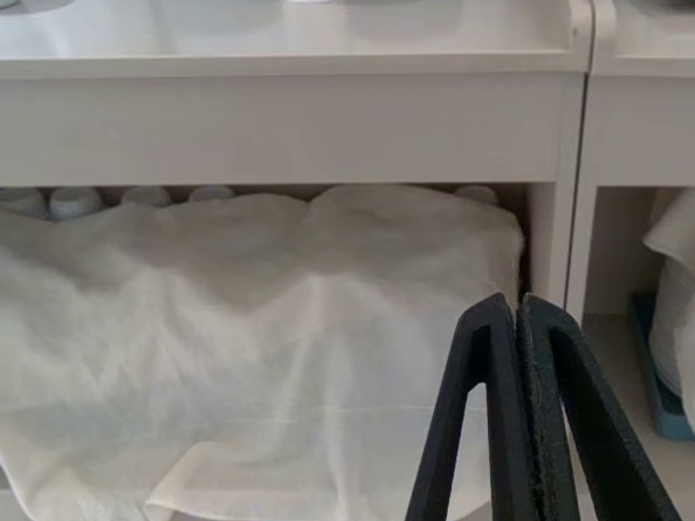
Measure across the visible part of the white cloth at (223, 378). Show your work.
Real span ≈ 38.2 cm
Opposite edges: (213, 201), (232, 520)
Apparent span = sqrt((232 - 213)^2 + (520 - 201)^2) = 320 px
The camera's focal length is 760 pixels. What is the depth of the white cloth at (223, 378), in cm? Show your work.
Distance from the camera = focal length * real span / apparent span = 760 * 38.2 / 320 = 90.7 cm
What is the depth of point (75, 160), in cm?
61.0
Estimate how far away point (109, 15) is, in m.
0.636
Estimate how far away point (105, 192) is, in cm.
98.6
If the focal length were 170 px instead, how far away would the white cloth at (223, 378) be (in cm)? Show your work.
Distance from the camera = focal length * real span / apparent span = 170 * 38.2 / 320 = 20.3 cm
